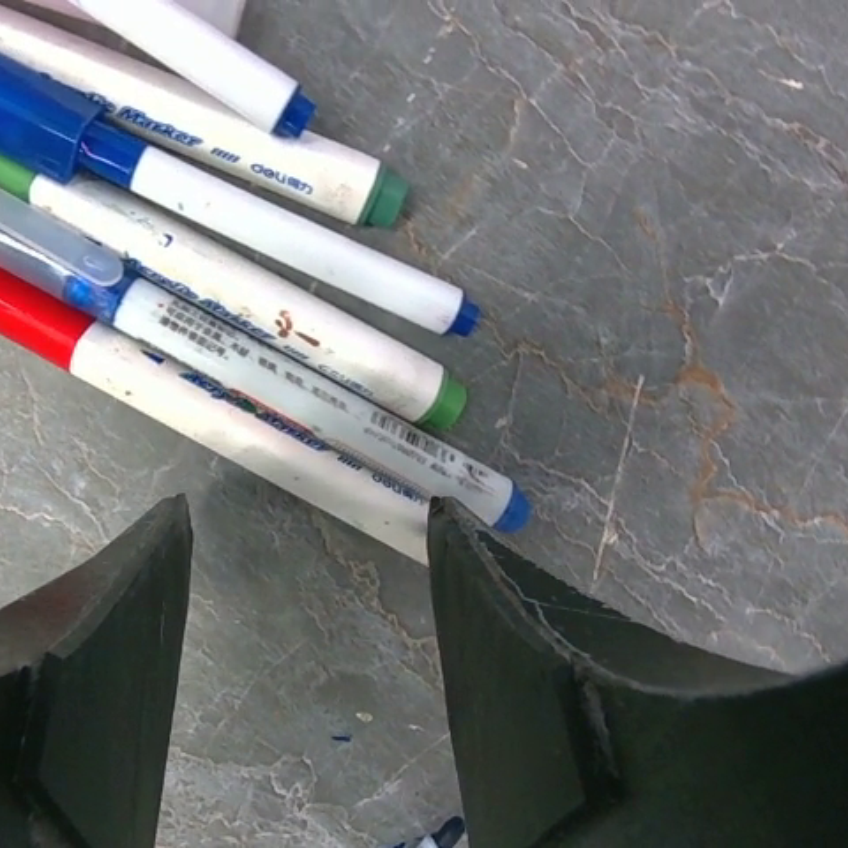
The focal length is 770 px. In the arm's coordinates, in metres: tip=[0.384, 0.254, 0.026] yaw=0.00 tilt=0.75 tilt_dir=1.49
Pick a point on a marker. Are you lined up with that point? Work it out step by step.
Marker: at (147, 380)
Going straight down, the gripper lands at: (307, 504)
Offset right in the picture ≈ -0.031 m
Offset up in the picture ≈ 0.026 m
Picture right, in the arm's axes = (cos(yaw), sin(yaw)) = (cos(0.00), sin(0.00)) = (1.000, 0.000)
Picture up, in the arm's axes = (-sin(yaw), cos(yaw)) = (0.000, 1.000)
Move = offset right × picture right + offset up × picture up = -0.031 × (1.000, 0.000) + 0.026 × (0.000, 1.000) = (-0.031, 0.026) m
Goal = tip + move = (0.384, 0.254) + (-0.031, 0.026) = (0.353, 0.280) m
Distance to move = √((-0.031)² + 0.026²) = 0.040 m
Lined up (within 0.02 m)? 0.040 ≥ 0.02, so no
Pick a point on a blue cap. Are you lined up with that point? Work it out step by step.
Blue cap: at (516, 522)
Going straight down, the gripper lands at: (307, 504)
Offset right in the picture ≈ 0.044 m
Offset up in the picture ≈ -0.005 m
Picture right, in the arm's axes = (cos(yaw), sin(yaw)) = (cos(0.00), sin(0.00)) = (1.000, 0.000)
Picture up, in the arm's axes = (-sin(yaw), cos(yaw)) = (0.000, 1.000)
Move = offset right × picture right + offset up × picture up = 0.044 × (1.000, 0.000) + (-0.005) × (0.000, 1.000) = (0.044, -0.005) m
Goal = tip + move = (0.384, 0.254) + (0.044, -0.005) = (0.428, 0.249) m
Distance to move = √(0.044² + (-0.005)²) = 0.044 m
Lined up (within 0.02 m)? 0.044 ≥ 0.02, so no
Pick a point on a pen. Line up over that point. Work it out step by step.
Pen: at (0, 101)
Going straight down, the gripper lands at: (307, 504)
Offset right in the picture ≈ -0.053 m
Offset up in the picture ≈ 0.075 m
Picture right, in the arm's axes = (cos(yaw), sin(yaw)) = (cos(0.00), sin(0.00)) = (1.000, 0.000)
Picture up, in the arm's axes = (-sin(yaw), cos(yaw)) = (0.000, 1.000)
Move = offset right × picture right + offset up × picture up = -0.053 × (1.000, 0.000) + 0.075 × (0.000, 1.000) = (-0.053, 0.075) m
Goal = tip + move = (0.384, 0.254) + (-0.053, 0.075) = (0.331, 0.329) m
Distance to move = √((-0.053)² + 0.075²) = 0.092 m
Lined up already (within 0.02 m)? 0.092 ≥ 0.02, so no
